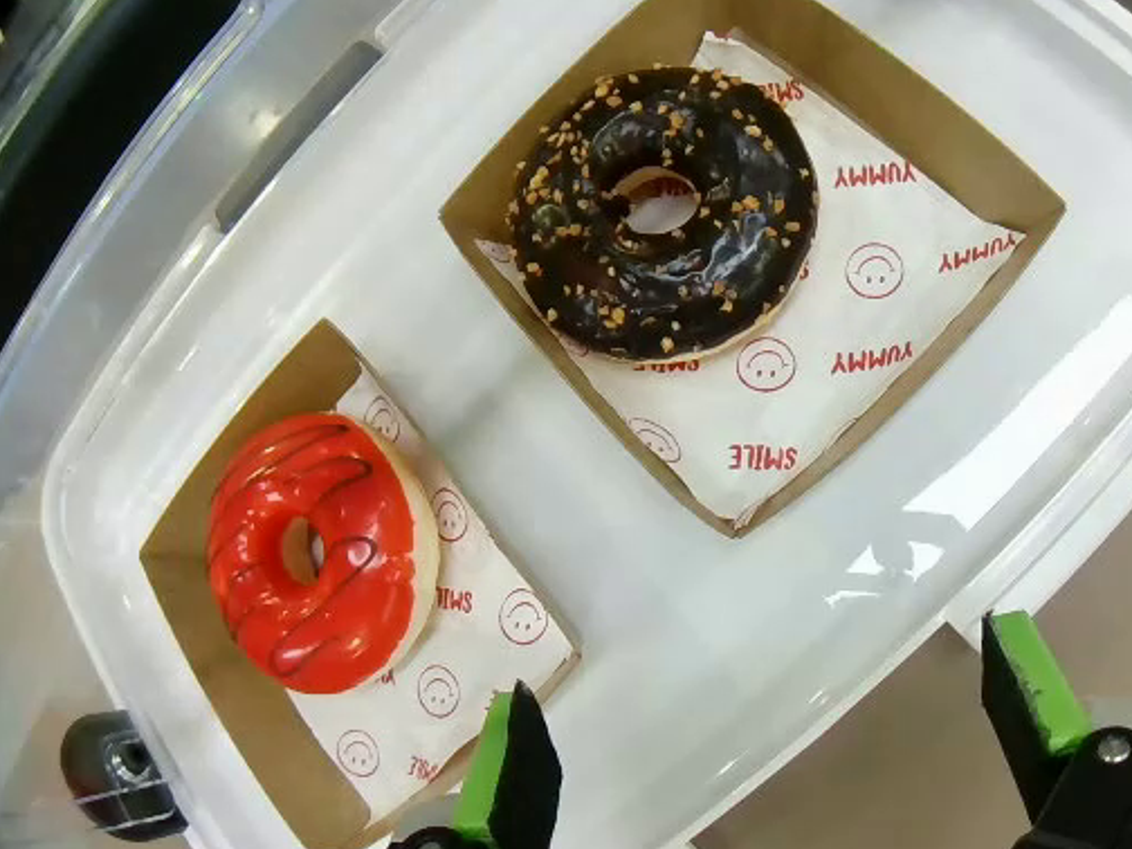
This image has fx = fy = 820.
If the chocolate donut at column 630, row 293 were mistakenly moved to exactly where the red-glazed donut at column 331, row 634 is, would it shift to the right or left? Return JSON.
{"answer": "left"}
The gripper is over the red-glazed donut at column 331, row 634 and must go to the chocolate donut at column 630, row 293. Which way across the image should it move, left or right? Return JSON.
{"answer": "right"}
